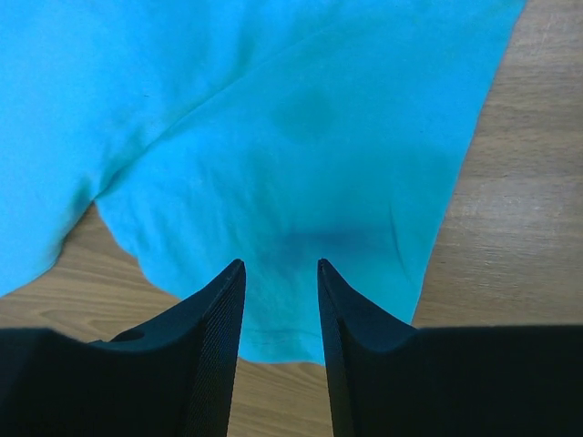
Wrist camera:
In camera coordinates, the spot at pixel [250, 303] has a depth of one hundred ninety-five millimetres.
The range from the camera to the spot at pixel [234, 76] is one hundred forty-seven millimetres.
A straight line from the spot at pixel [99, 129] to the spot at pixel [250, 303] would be one hundred sixteen millimetres long.
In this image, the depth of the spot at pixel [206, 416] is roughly eighty-three millimetres.
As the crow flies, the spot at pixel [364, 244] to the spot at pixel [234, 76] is ninety-two millimetres.
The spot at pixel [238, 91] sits one hundred forty-nine millimetres from the camera.
